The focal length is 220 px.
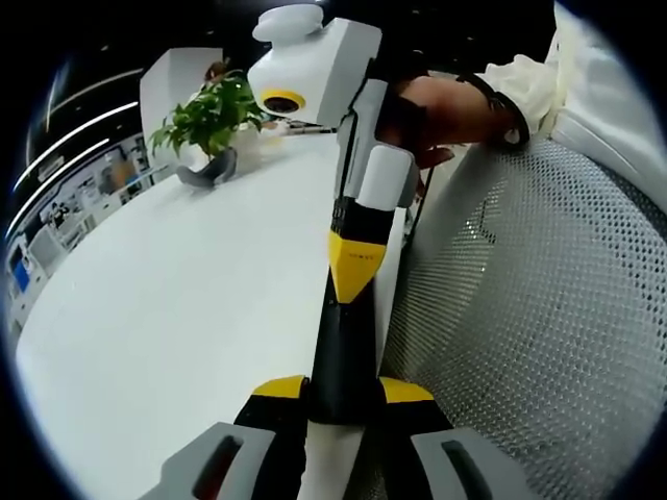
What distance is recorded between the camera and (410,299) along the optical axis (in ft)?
0.574

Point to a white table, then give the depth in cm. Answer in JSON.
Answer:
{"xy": [188, 313], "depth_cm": 16.8}

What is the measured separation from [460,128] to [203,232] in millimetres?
342

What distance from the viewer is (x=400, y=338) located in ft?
0.507

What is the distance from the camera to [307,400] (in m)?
0.096

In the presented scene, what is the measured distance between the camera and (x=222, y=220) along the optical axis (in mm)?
309

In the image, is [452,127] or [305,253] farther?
[305,253]

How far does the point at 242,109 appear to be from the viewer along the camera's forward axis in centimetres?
43.5

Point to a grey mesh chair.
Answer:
(542, 313)

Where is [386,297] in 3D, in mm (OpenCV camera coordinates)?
(34, 26, 176)

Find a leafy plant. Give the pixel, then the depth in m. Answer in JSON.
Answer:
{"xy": [208, 120], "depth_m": 0.398}

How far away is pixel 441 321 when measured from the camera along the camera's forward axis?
0.134 metres

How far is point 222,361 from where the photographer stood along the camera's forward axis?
0.134 m

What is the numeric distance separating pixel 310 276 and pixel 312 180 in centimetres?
29.0

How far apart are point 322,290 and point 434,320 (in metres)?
0.097

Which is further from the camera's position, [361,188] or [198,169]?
[198,169]

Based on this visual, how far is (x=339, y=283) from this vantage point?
129mm

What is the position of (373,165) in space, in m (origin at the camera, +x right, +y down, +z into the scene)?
(0.013, -0.046, 0.093)

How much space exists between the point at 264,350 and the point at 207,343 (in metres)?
0.052

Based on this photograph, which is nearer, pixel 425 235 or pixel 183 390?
pixel 183 390
